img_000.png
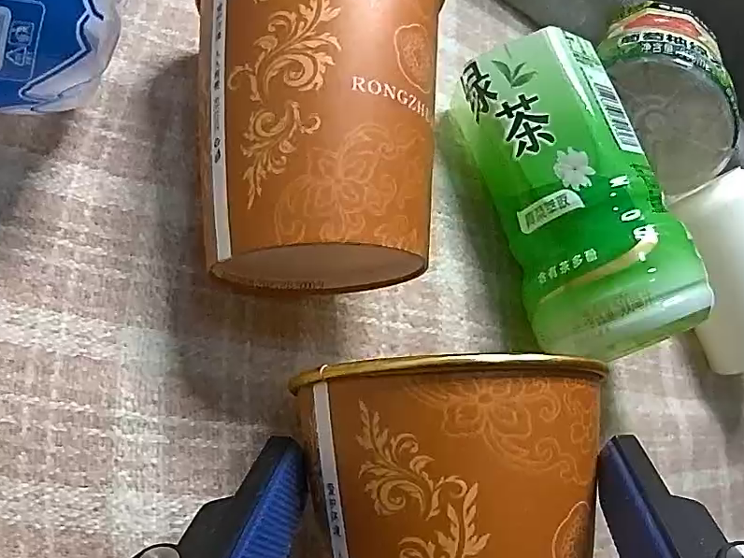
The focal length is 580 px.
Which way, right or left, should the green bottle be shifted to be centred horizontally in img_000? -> left
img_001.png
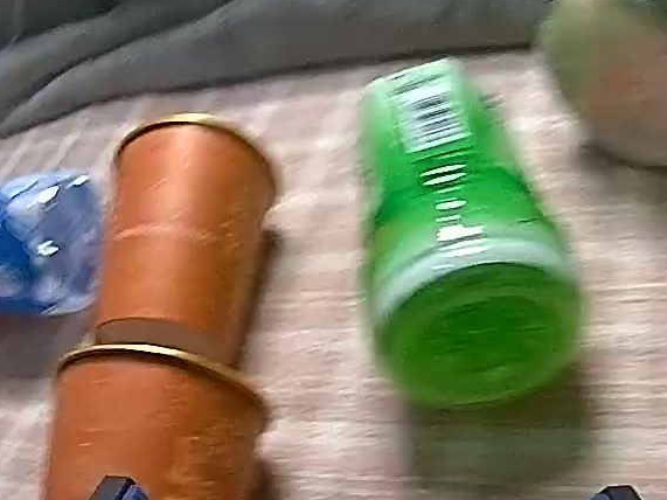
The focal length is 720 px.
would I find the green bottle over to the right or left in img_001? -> right
